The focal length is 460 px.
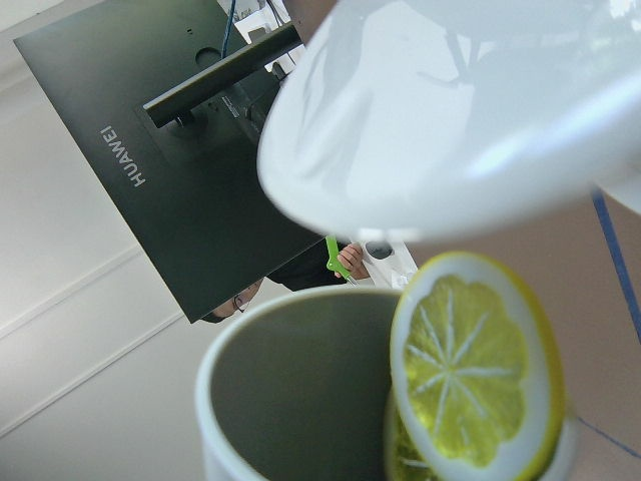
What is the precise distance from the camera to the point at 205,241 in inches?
27.42

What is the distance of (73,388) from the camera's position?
2468 mm

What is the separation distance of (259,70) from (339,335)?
0.686m

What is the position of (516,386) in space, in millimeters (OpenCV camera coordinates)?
(52, 39, 124)

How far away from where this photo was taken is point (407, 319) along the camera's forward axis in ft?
0.504

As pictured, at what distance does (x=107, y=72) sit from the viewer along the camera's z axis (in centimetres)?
73.5

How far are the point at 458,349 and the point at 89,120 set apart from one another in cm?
73.2

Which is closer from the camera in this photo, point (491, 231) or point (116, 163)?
point (491, 231)

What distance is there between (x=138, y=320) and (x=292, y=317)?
2572 millimetres

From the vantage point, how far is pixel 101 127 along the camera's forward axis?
0.712m

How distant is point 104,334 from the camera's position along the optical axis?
2462mm

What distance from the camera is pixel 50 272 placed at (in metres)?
2.330

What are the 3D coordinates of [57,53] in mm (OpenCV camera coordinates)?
(-420, -294, 733)

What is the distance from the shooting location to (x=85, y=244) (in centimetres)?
235.0

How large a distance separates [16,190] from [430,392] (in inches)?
101.14

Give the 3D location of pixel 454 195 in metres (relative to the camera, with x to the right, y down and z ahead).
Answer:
(0.068, -0.022, 0.239)

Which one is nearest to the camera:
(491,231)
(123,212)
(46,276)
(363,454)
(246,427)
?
(246,427)

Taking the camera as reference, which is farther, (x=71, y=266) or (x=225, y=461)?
(x=71, y=266)

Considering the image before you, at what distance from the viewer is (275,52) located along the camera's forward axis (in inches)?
27.15

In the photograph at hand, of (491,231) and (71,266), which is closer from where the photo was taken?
(491,231)

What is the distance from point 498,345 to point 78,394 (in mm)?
2832

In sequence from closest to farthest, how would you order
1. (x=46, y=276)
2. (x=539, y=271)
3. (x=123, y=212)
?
(x=539, y=271)
(x=123, y=212)
(x=46, y=276)

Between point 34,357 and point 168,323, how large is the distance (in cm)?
67.8
